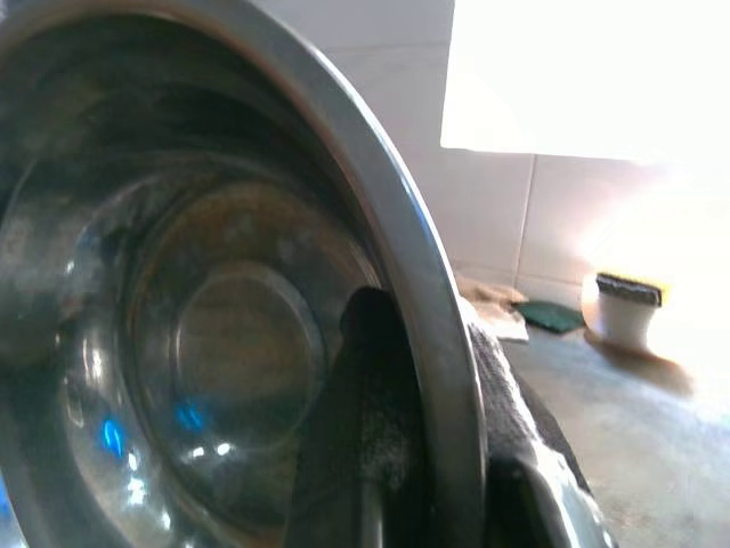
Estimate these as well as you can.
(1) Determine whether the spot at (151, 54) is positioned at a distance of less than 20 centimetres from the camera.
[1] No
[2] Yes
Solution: 2
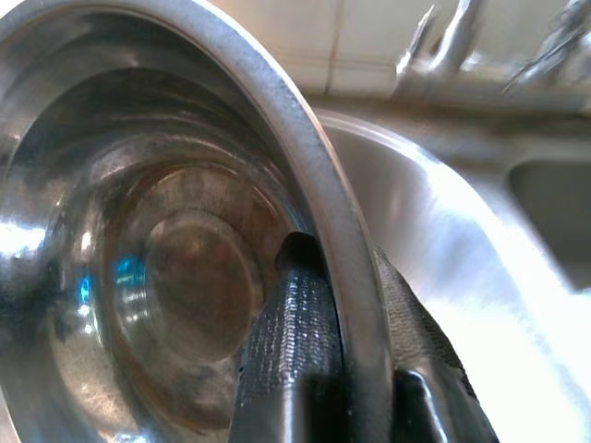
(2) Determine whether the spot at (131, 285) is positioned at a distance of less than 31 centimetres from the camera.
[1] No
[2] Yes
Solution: 2
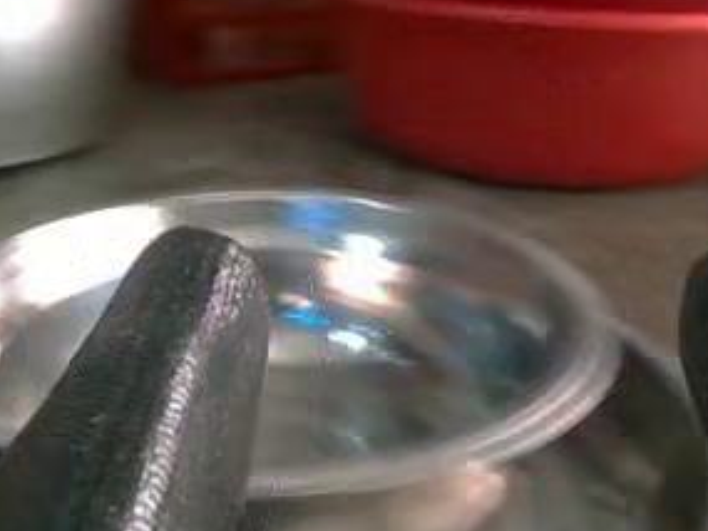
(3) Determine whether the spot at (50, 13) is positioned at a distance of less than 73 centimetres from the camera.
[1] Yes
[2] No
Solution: 1
